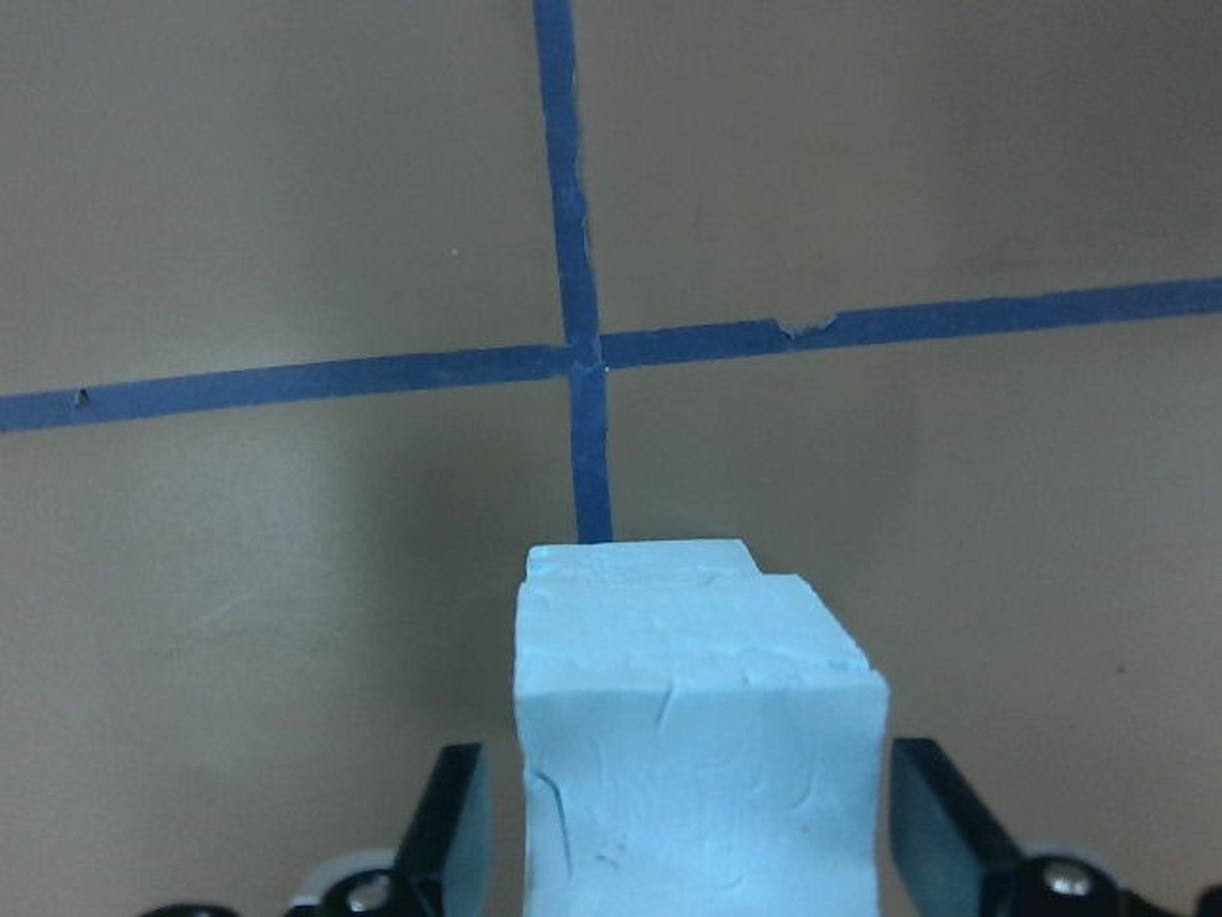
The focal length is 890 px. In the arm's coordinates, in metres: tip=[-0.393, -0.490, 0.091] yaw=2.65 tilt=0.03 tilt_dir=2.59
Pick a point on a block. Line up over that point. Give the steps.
Block: at (701, 711)
Spot straight below the gripper: (684, 779)
Error right in the picture ≈ 0.002 m
Error up in the picture ≈ 0.019 m
Picture right, in the arm's axes = (cos(yaw), sin(yaw)) = (cos(2.65), sin(2.65)) = (-0.882, 0.472)
Picture up, in the arm's axes = (-sin(yaw), cos(yaw)) = (-0.472, -0.882)
Move = error right × picture right + error up × picture up = 0.002 × (-0.882, 0.472) + 0.019 × (-0.472, -0.882) = (-0.011, -0.016) m
New position = tip + move = (-0.393, -0.490) + (-0.011, -0.016) = (-0.404, -0.506) m
Distance to move = √((-0.011)² + (-0.016)²) = 0.019 m
Lined up before moving (within 0.02 m)? 0.019 < 0.02, so yes
